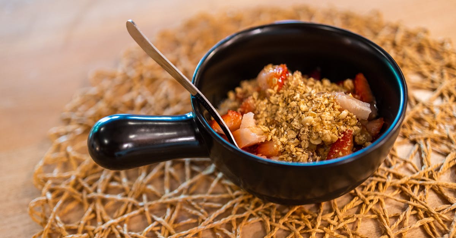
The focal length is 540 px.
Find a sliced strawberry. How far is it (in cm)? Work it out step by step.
Position in the image: (248, 136)
Endpoints: (234, 138), (265, 135)
Size in pixels = √((265 − 234)² + (138 − 135)²) = 31 px
Real size ≈ 1.9 cm
Depth = focal length × real size ÷ size in pixels = 540 × 1.9 ÷ 31 = 33.1 cm
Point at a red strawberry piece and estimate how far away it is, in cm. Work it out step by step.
Position in the image: (228, 120)
Endpoints: (211, 127), (241, 116)
Size in pixels = √((241 − 211)² + (127 − 116)²) = 32 px
Real size ≈ 2.1 cm
Depth = focal length × real size ÷ size in pixels = 540 × 2.1 ÷ 32 = 35.4 cm
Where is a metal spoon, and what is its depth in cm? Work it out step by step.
Position in the image: (176, 76)
Endpoints: (126, 23), (239, 148)
Size in pixels = √((239 − 126)² + (148 − 23)²) = 169 px
Real size ≈ 9.8 cm
Depth = focal length × real size ÷ size in pixels = 540 × 9.8 ÷ 169 = 31.3 cm
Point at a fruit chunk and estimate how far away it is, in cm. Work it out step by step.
Position in the image: (353, 105)
Endpoints: (335, 95), (369, 114)
Size in pixels = √((369 − 335)² + (114 − 95)²) = 39 px
Real size ≈ 2.4 cm
Depth = focal length × real size ÷ size in pixels = 540 × 2.4 ÷ 39 = 33.2 cm
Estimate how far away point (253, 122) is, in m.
0.34
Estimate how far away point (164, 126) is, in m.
0.32
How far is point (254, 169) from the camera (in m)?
0.30
